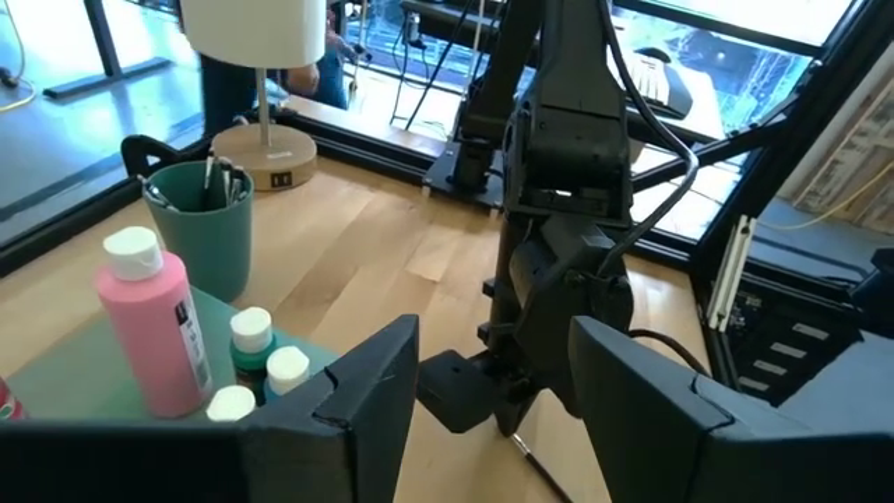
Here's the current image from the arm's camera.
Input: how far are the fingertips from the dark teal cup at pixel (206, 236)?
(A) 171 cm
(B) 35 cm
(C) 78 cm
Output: (B)
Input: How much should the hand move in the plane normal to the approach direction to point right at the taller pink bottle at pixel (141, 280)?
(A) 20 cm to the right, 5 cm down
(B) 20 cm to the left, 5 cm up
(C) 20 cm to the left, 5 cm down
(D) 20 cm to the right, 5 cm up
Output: (C)
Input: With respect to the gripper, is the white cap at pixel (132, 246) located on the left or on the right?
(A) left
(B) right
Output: (A)
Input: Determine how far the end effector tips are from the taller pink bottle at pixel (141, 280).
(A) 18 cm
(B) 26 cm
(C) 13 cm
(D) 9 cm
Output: (B)
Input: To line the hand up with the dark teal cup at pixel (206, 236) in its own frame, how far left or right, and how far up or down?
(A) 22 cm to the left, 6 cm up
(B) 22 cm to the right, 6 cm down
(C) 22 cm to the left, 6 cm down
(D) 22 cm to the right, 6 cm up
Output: (C)
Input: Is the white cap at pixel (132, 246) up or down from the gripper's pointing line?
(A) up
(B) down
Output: (B)
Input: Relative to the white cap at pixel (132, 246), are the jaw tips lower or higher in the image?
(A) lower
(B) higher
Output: (A)
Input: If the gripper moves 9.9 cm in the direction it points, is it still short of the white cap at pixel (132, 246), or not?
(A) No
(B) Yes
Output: (B)
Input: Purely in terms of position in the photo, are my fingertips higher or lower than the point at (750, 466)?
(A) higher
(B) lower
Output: (A)
